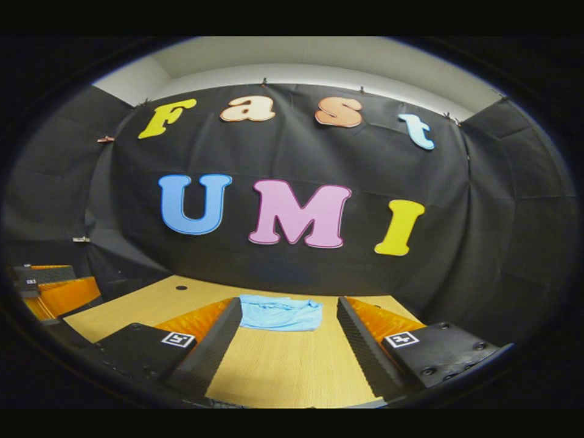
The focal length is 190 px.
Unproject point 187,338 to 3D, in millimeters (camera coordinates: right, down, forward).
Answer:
(-54, 67, 60)

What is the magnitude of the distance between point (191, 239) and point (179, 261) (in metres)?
0.16

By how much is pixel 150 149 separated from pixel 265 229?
2.240 ft

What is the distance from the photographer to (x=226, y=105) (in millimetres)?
592

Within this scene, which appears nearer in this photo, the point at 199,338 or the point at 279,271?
the point at 199,338

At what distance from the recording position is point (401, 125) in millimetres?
590

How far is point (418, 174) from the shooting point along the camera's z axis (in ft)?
2.08

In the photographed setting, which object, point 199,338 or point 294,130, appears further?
point 294,130

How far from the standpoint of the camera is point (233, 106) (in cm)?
59.6

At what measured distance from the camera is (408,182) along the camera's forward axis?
64.7cm

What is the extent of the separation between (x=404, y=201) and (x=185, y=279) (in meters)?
1.10

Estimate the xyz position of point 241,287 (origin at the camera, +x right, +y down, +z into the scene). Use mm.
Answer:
(-231, 353, 770)

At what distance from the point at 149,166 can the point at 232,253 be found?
0.60 meters

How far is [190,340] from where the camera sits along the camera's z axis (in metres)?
0.06

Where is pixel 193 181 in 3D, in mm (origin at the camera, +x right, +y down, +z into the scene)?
(-394, -180, 651)

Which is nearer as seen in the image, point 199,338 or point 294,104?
point 199,338

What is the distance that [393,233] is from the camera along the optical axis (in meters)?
0.70

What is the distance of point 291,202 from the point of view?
676 mm

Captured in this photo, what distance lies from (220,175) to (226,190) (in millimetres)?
73

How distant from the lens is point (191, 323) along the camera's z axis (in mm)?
83

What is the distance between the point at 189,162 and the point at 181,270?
57.8cm
